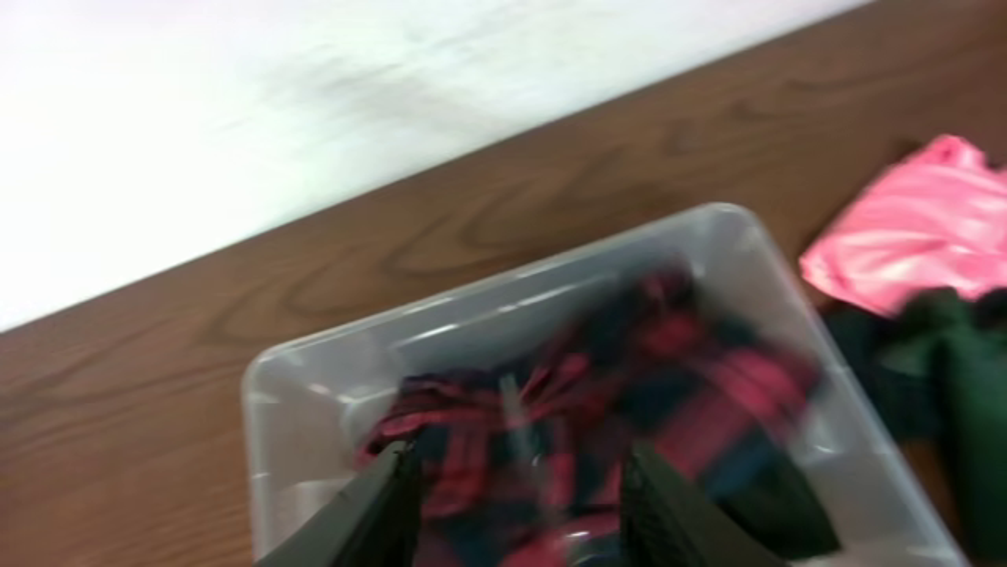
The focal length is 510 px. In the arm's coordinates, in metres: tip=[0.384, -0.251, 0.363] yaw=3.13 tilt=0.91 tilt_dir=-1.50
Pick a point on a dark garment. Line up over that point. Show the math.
Dark garment: at (655, 372)
Where the gripper would land: (544, 510)
Error right in the image: about 0.076 m
Error up in the image: about 0.087 m
Image right, in the arm's axes = (cos(yaw), sin(yaw)) = (cos(3.13), sin(3.13)) = (-1.000, 0.012)
Image up, in the arm's axes = (-sin(yaw), cos(yaw)) = (-0.012, -1.000)
Move = error right * image right + error up * image up = 0.076 * (-1.000, 0.012) + 0.087 * (-0.012, -1.000) = (-0.077, -0.086) m
New position = tip + move = (0.384, -0.251) + (-0.077, -0.086) = (0.307, -0.337) m
Length of the move = sqrt((-0.077)^2 + (-0.086)^2) = 0.115 m
Lined up already (within 0.02 m)? 0.115 >= 0.02, so no
